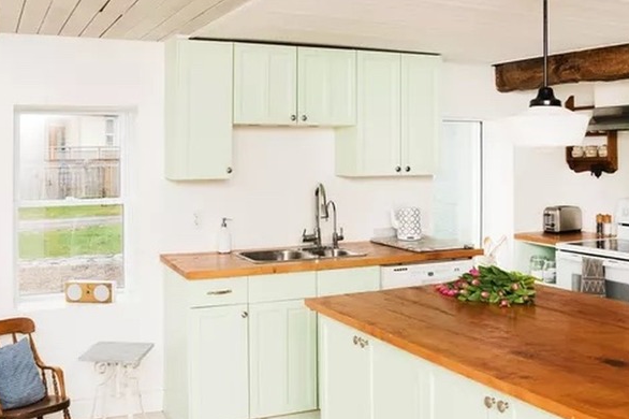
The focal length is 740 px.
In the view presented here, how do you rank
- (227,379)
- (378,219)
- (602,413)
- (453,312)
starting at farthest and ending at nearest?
(378,219) → (227,379) → (453,312) → (602,413)

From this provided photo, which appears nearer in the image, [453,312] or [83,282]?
[453,312]

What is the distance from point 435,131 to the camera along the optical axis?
199 inches

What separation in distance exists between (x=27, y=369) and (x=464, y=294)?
2.39 meters

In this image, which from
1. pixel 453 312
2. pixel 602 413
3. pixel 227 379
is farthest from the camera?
pixel 227 379

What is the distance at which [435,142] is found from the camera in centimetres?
506

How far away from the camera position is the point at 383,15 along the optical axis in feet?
12.2

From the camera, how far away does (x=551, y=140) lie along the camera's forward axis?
2.66 m

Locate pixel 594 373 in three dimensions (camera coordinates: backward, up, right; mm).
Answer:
(-2079, -471, 804)

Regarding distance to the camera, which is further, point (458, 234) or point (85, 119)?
point (458, 234)

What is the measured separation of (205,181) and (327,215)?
2.86ft

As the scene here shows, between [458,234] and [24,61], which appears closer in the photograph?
[24,61]

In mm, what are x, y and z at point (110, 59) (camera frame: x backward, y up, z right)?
(-4513, 894, -1221)

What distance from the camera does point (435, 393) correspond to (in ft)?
8.02

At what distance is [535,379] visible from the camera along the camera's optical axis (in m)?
2.03

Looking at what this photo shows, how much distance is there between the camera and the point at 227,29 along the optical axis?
410 cm

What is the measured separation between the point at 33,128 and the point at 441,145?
263 cm

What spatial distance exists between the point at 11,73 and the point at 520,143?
2995mm

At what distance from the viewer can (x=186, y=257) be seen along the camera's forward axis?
4494mm

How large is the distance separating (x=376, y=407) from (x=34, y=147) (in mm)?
2824

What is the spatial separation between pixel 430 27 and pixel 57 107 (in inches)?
88.0

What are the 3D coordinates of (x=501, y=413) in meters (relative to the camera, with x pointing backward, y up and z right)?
(-2.12, -0.59, 0.55)

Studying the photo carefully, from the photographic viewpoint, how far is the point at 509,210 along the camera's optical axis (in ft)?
19.3
